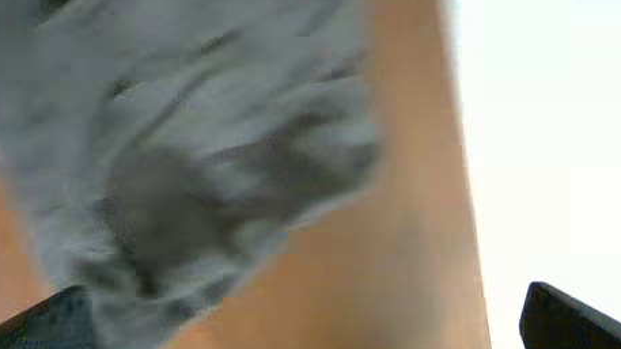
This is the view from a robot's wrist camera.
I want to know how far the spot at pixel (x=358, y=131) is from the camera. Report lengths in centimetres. 36.0 cm
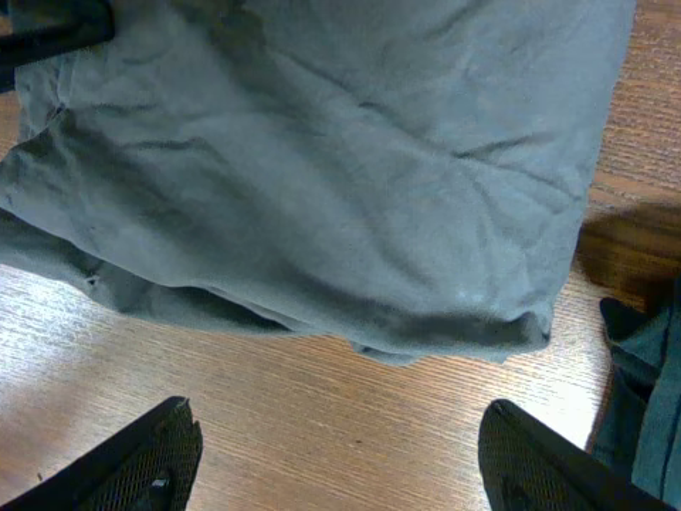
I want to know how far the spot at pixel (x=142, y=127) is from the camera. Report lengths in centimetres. 21.4 cm
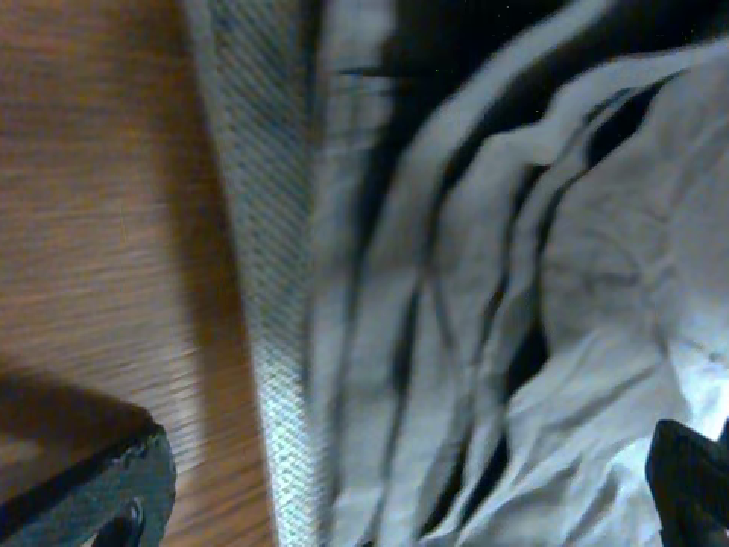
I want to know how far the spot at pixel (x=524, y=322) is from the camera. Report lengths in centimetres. 14.8 cm
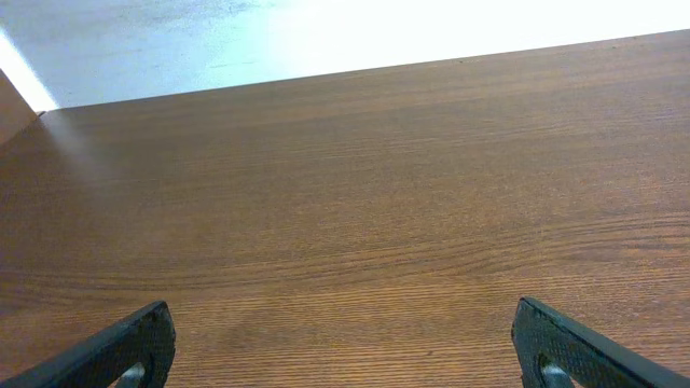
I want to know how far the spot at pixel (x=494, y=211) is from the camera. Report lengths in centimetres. 31.5 cm
